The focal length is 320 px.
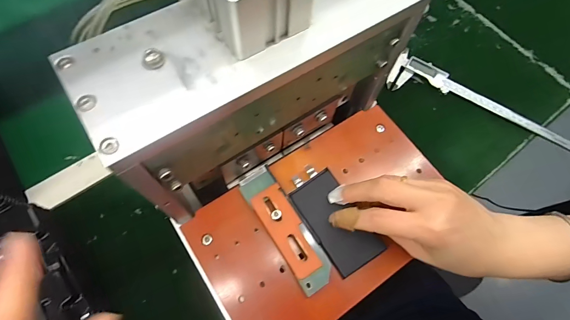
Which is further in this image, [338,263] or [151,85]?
[338,263]

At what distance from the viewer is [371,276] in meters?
0.27

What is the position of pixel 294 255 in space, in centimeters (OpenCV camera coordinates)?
(0.7, 7.9, 26.1)

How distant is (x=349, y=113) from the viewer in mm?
337

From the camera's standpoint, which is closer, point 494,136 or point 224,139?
point 224,139

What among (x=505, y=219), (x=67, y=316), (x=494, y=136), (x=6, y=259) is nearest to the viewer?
(x=6, y=259)

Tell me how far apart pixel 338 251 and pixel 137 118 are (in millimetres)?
189

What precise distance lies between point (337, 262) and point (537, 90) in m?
0.48

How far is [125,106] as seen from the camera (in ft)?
0.55

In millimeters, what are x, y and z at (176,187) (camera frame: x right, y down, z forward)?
(-73, 19, 212)

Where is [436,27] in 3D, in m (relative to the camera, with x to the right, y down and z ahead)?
(0.250, -0.219, 0.523)

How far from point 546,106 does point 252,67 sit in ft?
1.76

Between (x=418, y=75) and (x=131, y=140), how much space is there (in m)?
0.44

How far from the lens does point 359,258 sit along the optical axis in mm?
266

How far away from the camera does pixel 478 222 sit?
0.24m

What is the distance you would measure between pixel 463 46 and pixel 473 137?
0.566 ft

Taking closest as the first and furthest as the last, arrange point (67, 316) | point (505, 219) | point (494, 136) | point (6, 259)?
point (6, 259) < point (505, 219) < point (67, 316) < point (494, 136)

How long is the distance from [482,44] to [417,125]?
0.20 metres

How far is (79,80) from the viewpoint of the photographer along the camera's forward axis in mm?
170

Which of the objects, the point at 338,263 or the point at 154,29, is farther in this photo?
the point at 338,263

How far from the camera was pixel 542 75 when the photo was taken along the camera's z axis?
503 millimetres

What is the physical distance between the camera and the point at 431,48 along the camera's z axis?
1.697 feet

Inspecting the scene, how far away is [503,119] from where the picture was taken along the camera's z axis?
463mm
